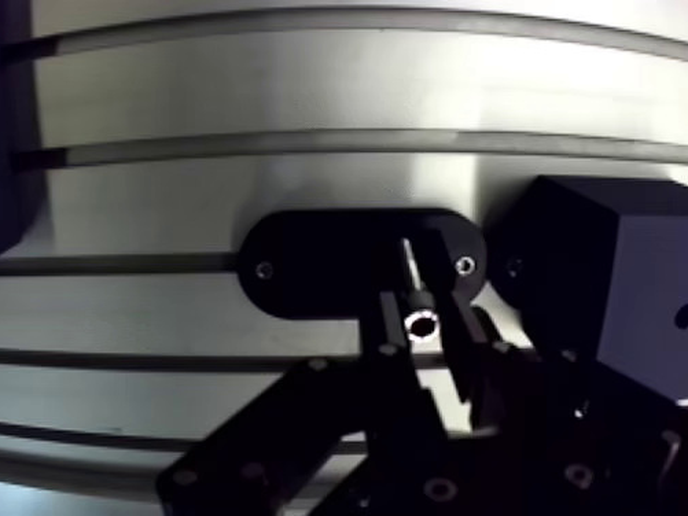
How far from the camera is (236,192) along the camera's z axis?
0.212 meters

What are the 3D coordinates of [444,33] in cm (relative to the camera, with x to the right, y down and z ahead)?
(4.0, -9.0, 19.4)

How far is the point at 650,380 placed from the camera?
167 mm

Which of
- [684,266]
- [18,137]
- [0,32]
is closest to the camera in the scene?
[684,266]

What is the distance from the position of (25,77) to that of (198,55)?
8.1 cm

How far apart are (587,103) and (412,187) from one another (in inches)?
3.41

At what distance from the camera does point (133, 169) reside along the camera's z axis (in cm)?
20.7

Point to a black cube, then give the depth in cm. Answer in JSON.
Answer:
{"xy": [636, 295], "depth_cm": 15.6}

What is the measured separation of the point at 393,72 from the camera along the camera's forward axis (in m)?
0.199

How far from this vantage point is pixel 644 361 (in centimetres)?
16.4

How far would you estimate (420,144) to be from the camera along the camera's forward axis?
21.5 cm

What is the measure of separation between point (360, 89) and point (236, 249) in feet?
0.273

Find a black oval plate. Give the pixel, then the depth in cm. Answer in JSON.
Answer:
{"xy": [327, 261], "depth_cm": 21.1}

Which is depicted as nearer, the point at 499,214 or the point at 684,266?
the point at 684,266

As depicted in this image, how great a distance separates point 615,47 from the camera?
20.3cm

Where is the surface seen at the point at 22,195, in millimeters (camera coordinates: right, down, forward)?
(-145, -29, 206)

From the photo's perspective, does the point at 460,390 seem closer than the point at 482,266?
Yes

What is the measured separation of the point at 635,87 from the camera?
0.662 feet

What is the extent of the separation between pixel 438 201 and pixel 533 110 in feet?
0.185
